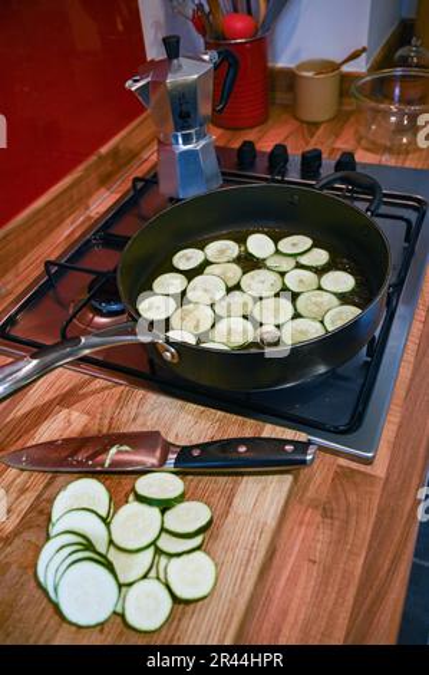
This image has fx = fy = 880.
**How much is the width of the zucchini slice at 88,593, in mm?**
54 millimeters

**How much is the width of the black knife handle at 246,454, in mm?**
28 millimeters

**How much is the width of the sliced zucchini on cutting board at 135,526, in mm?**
46 millimeters

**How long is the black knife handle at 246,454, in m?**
0.123 meters

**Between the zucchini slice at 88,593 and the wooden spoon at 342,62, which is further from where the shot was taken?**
the wooden spoon

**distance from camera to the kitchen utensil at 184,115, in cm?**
104.7 centimeters

